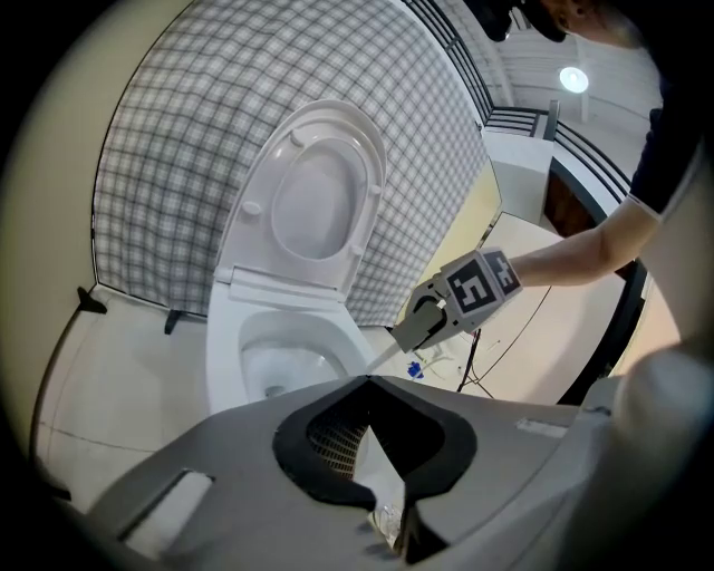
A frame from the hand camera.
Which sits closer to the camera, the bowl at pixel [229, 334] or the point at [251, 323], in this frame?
the bowl at pixel [229, 334]
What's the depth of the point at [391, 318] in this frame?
1.393 m
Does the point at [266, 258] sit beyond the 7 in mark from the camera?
yes
